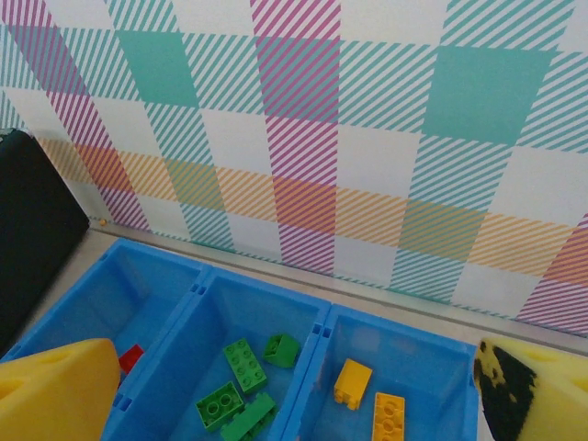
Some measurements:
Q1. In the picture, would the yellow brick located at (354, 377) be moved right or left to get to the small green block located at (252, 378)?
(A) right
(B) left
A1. B

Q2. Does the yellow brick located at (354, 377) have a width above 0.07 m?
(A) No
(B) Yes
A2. A

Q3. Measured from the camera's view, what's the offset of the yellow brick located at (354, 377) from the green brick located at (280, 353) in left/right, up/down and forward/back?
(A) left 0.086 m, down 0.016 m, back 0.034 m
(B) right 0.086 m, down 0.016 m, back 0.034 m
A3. B

